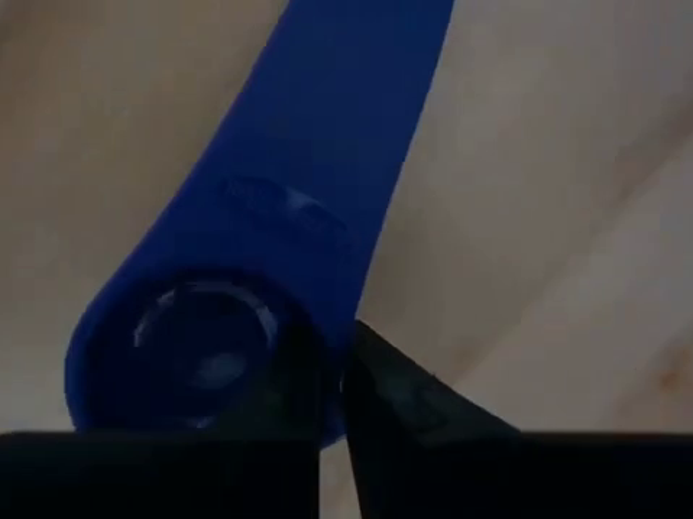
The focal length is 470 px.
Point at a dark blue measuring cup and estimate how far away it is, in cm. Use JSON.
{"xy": [246, 266], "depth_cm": 9.2}
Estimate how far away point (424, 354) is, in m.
0.120
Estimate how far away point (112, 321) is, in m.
0.093
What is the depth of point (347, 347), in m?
0.091
